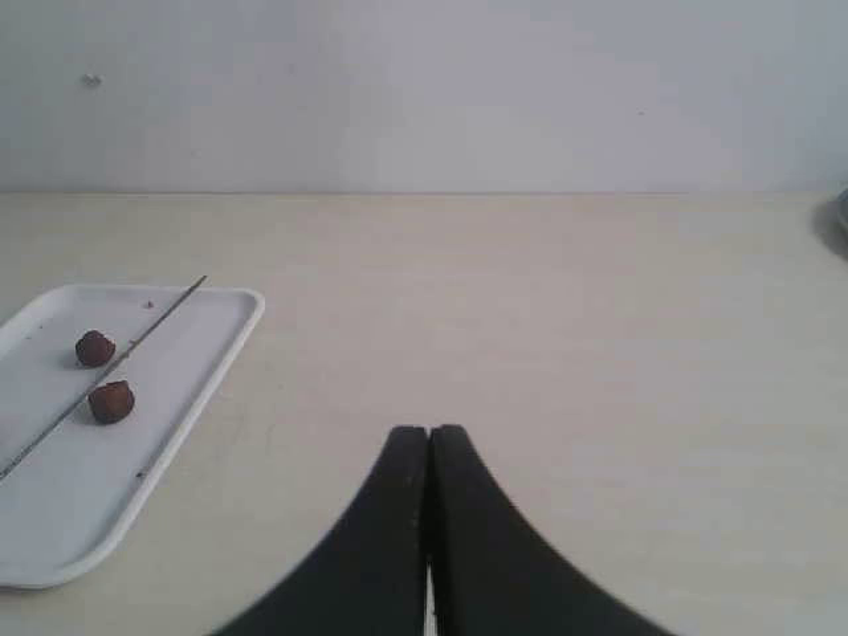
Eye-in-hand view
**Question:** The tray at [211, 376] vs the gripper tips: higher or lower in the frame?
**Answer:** higher

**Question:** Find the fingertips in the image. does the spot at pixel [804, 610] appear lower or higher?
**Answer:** lower

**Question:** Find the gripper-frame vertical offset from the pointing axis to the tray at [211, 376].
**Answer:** down: 12.1 cm

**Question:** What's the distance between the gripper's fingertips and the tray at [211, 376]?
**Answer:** 32.1 cm

